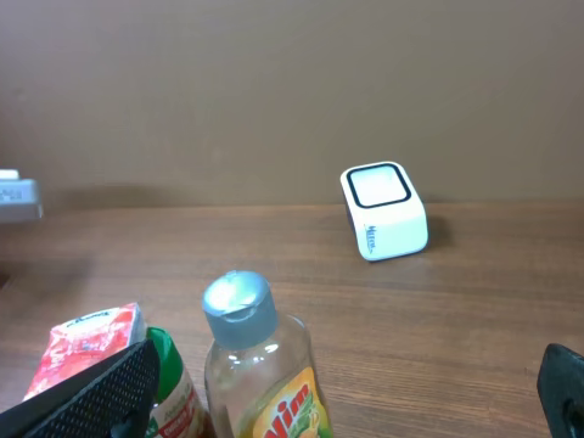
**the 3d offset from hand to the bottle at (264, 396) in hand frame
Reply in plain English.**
Along the gripper's own axes, the bottle at (264, 396) is offset from the fingertips by 4.0cm to the left, 8.3cm down and 6.2cm forward.

